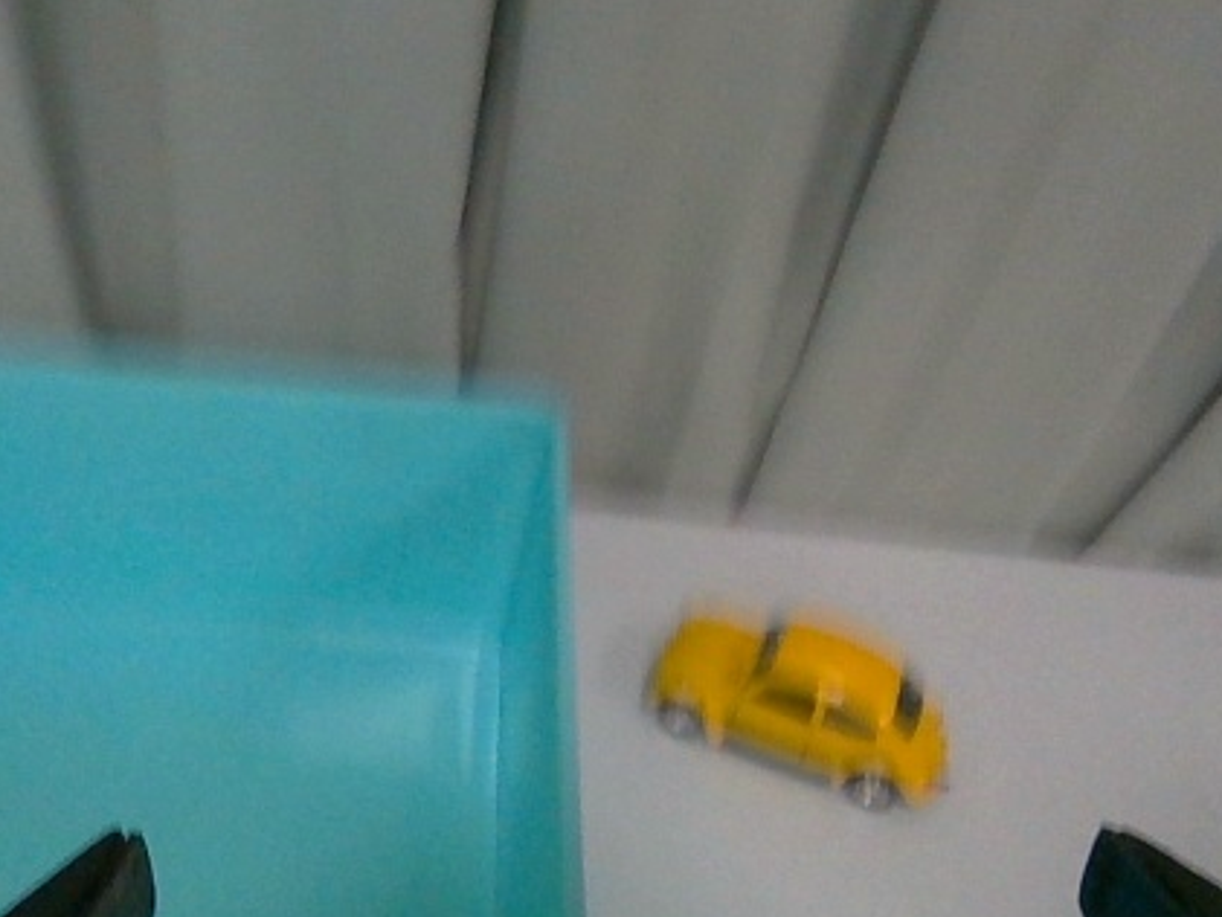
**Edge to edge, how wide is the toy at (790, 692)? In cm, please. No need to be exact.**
5 centimetres

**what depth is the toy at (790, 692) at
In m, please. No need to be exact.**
0.39 metres

